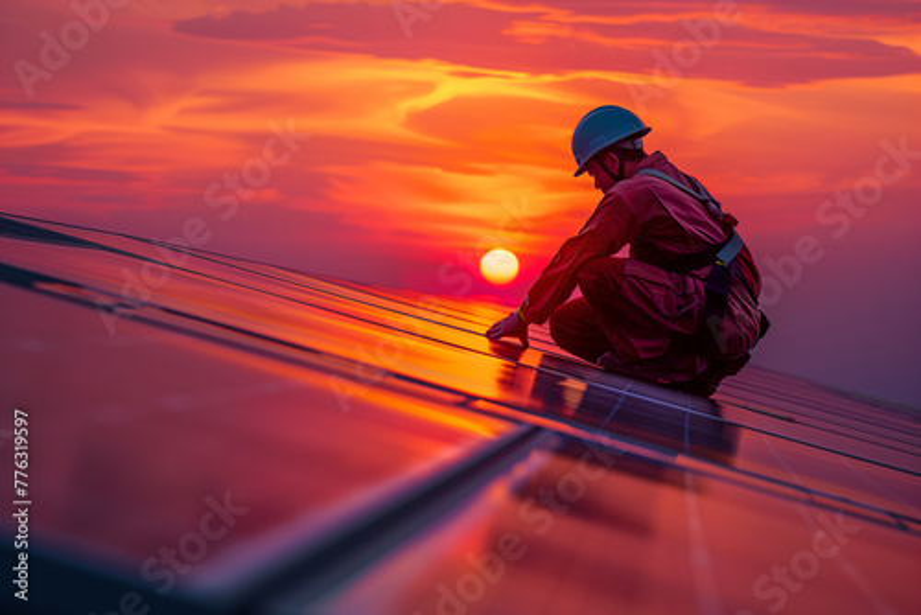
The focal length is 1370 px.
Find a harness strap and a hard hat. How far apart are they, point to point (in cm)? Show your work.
Harness strap: at (695, 194), depth ≈ 470.2 cm
Hard hat: at (606, 133), depth ≈ 487.5 cm
Offset across the image ≈ 36.6 cm
Depth offset = 487.5 - 470.2 = 17.3 cm
Total distance = √(offset across the image² + depth offset²) = √(36.6² + 17.3²) = 40.5 cm
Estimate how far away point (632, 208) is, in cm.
457.2
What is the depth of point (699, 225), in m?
4.659
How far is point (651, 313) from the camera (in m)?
4.714
